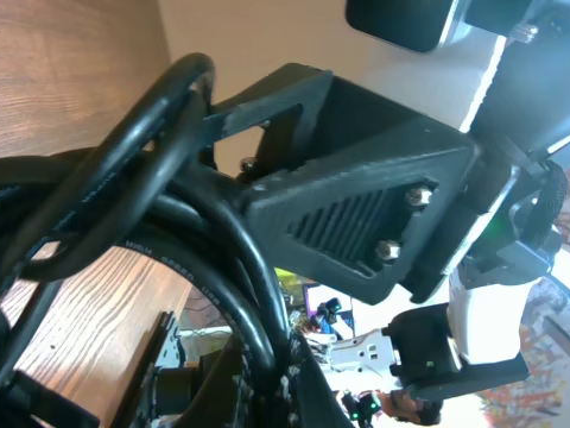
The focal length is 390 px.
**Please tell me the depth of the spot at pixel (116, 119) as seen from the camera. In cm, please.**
~56.5 centimeters

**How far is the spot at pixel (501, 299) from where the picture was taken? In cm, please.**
~31.8 centimeters

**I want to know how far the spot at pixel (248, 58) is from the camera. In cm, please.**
~85.6 centimeters

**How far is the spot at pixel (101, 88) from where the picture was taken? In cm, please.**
~53.1 centimeters

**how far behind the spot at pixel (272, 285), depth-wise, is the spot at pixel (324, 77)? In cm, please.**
~5.8 centimeters

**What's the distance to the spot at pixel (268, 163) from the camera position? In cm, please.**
~15.6 centimeters

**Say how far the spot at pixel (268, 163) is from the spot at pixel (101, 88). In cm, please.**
~47.9 centimeters

